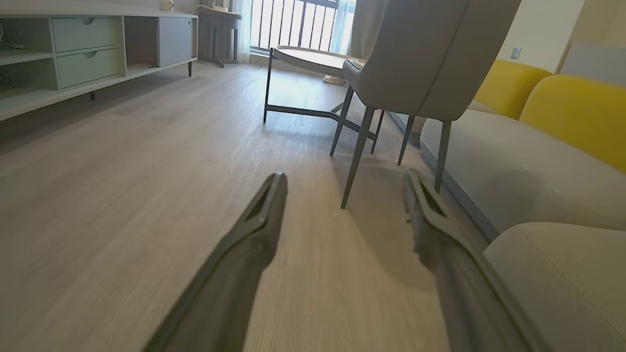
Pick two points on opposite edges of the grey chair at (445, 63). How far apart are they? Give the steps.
True size ≈ 39.2 cm
Endpoints: (378, 34), (482, 80)
Size in the image = √((482 − 378)² + (80 − 34)²) = 114 px
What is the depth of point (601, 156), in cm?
129.1
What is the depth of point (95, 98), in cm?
172.3
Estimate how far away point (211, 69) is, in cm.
305.8
